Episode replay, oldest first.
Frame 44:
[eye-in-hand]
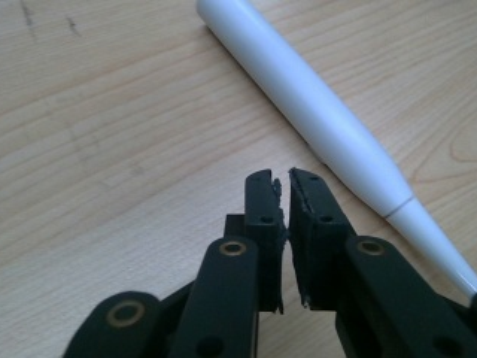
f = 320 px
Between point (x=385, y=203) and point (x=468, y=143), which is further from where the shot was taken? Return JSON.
{"result": "point (x=468, y=143)"}
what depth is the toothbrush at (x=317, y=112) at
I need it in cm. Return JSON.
{"result_cm": 14.9}
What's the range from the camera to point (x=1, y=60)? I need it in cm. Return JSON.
{"result_cm": 17.3}
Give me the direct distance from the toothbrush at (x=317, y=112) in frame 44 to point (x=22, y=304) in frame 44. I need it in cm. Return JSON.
{"result_cm": 14.7}
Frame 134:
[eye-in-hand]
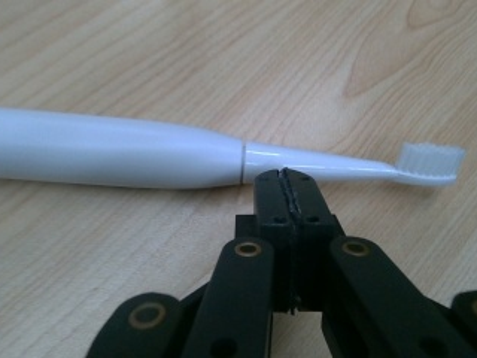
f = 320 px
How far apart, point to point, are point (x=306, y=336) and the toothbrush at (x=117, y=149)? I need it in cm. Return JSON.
{"result_cm": 9.2}
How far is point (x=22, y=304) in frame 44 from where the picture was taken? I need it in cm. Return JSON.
{"result_cm": 12.8}
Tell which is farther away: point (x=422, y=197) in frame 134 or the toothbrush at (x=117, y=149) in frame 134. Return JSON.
{"result": "point (x=422, y=197) in frame 134"}
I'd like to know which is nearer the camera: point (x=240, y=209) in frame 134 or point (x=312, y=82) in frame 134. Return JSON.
{"result": "point (x=240, y=209) in frame 134"}
